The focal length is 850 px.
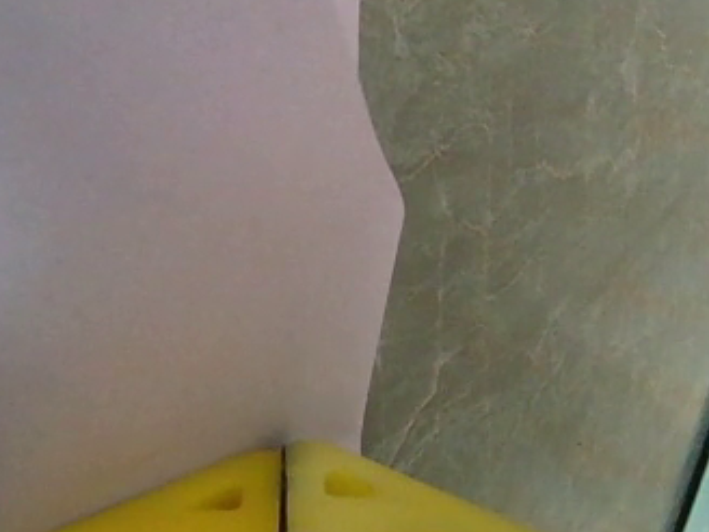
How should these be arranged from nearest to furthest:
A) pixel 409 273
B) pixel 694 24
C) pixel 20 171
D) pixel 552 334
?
pixel 20 171
pixel 409 273
pixel 552 334
pixel 694 24

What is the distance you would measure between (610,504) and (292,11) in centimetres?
20.3

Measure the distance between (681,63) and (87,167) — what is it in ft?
0.593

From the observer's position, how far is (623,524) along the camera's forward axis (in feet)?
0.880

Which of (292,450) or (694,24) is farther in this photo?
(694,24)

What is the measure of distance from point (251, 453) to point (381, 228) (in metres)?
0.035

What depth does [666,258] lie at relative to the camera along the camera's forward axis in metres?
0.241

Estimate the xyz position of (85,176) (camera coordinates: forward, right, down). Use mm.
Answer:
(68, -22, -7)

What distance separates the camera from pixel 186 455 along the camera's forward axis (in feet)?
0.290

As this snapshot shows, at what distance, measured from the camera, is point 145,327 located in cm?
7.9

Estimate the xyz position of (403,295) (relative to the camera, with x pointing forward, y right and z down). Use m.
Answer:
(0.120, 0.007, 0.004)

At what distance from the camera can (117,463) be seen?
80 millimetres

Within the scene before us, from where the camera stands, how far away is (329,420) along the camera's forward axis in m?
0.110

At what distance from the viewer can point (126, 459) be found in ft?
0.266

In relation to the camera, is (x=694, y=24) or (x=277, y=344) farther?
(x=694, y=24)

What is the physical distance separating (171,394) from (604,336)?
14.5 centimetres

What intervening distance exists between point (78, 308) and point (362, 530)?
1.20 inches

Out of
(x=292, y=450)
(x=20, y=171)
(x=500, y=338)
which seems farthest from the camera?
(x=500, y=338)

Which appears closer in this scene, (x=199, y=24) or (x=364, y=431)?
(x=199, y=24)

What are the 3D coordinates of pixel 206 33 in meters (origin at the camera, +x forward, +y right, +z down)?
(0.076, -0.014, -0.021)

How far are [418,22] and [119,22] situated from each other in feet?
0.161

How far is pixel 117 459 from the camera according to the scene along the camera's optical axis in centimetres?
8.0

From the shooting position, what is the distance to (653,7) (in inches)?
7.25
